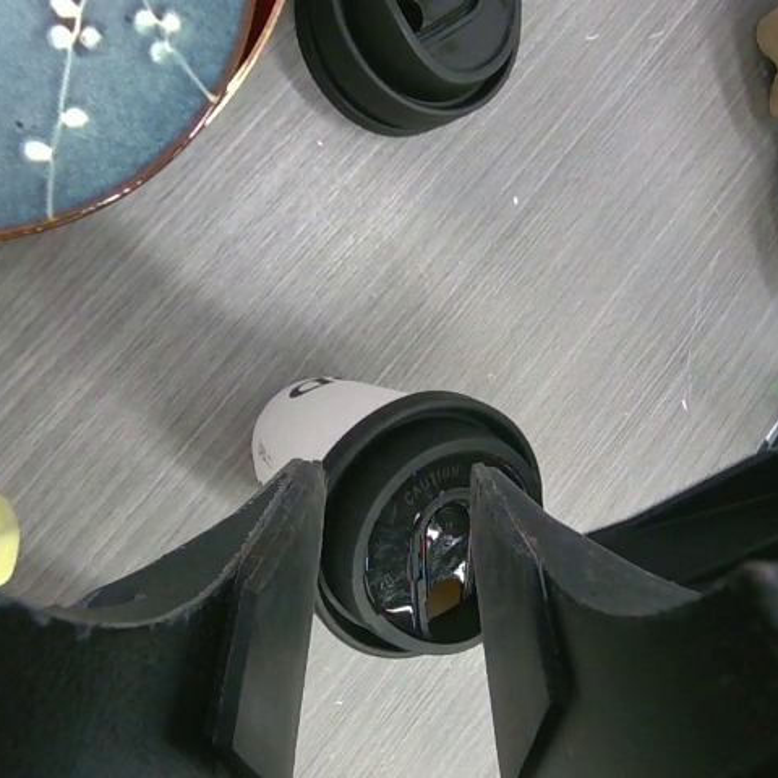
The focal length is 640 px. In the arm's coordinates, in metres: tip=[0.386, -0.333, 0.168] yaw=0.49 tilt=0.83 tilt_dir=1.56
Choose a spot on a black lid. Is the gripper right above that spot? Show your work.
Black lid: pixel (404, 65)
Going straight down, the gripper lands at: (238, 380)
Offset right in the image ~ 0.054 m
Offset up in the image ~ 0.123 m
Image right, in the arm's axes = (cos(yaw), sin(yaw)) = (cos(0.49), sin(0.49)) = (0.882, 0.471)
Image up, in the arm's axes = (-sin(yaw), cos(yaw)) = (-0.471, 0.882)
Move = offset right * image right + offset up * image up = 0.054 * (0.882, 0.471) + 0.123 * (-0.471, 0.882) = (-0.010, 0.134) m
Goal = tip + move = (0.386, -0.333) + (-0.010, 0.134) = (0.376, -0.199) m
Distance to move = sqrt((-0.010)**2 + 0.134**2) = 0.134 m
Lined up (within 0.02 m)? 0.134 >= 0.02, so no
